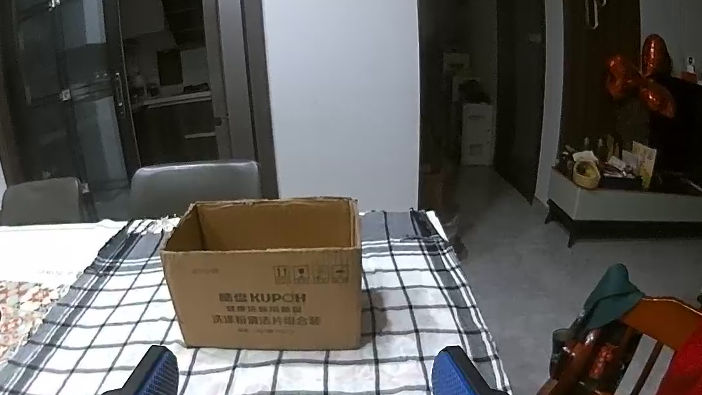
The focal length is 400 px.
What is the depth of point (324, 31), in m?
1.37
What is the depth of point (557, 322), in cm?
148.9
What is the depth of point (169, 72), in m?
3.69
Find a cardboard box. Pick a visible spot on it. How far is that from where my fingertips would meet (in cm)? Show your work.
Where the fingertips would meet: pixel (308, 349), depth ≈ 12.9 cm
Cardboard box: pixel (258, 274), depth ≈ 44.2 cm
Forward = object depth - fingertip depth = 44.2 - 12.9 = 31.3 cm
Right of the fingertips ≈ -5.3 cm
Down from the fingertips ≈ 0.2 cm
Straight-line distance = sqrt(forward^2 + right^2 + down^2) = sqrt(31.3^2 + (-5.3)^2 + 0.2^2) = 31.7 cm
